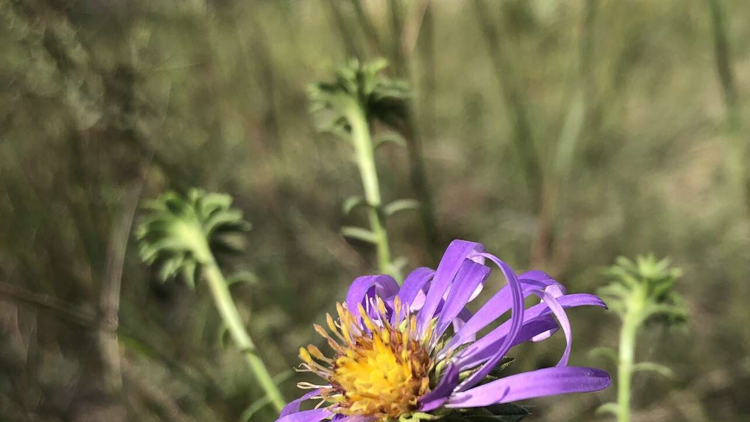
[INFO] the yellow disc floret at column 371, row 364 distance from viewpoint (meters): 0.132
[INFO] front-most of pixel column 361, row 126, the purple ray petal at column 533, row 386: purple ray petal at column 533, row 386
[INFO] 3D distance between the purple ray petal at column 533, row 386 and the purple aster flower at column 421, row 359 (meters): 0.019
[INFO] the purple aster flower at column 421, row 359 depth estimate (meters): 0.134
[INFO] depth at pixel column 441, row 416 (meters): 0.126
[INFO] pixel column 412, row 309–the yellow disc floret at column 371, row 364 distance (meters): 0.015
